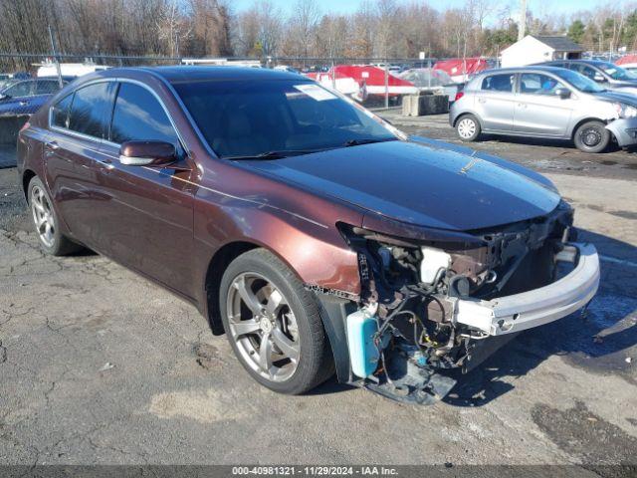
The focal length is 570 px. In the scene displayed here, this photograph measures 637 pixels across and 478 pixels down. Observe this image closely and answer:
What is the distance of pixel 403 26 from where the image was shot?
72500 mm

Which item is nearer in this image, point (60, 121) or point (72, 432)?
point (72, 432)

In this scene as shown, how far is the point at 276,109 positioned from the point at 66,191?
204cm

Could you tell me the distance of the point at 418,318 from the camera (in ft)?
8.79

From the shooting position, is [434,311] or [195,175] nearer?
[434,311]

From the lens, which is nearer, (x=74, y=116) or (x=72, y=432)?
(x=72, y=432)

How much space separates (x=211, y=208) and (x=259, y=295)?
57cm

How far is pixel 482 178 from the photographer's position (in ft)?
11.5

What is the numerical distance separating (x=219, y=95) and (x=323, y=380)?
206 centimetres

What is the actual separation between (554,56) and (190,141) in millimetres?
33078

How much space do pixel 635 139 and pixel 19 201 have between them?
34.9ft

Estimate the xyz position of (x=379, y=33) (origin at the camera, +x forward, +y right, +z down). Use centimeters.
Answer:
(6681, 722, -2424)

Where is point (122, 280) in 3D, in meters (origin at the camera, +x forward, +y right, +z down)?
(4.92, -1.70, 0.36)

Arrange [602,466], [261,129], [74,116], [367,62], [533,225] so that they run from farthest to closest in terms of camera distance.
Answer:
[367,62]
[74,116]
[261,129]
[533,225]
[602,466]

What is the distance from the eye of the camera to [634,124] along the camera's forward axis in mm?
10656

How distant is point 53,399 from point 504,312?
2.49m

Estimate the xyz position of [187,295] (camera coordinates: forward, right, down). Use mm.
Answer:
(3645, -842, 362)

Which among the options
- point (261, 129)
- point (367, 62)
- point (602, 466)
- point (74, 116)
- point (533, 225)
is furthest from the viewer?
point (367, 62)

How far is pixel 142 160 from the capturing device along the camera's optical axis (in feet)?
11.1

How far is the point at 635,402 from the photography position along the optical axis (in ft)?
10.1

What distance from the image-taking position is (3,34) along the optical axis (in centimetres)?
3288

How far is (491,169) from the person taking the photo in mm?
3771

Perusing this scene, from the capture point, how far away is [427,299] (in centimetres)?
268
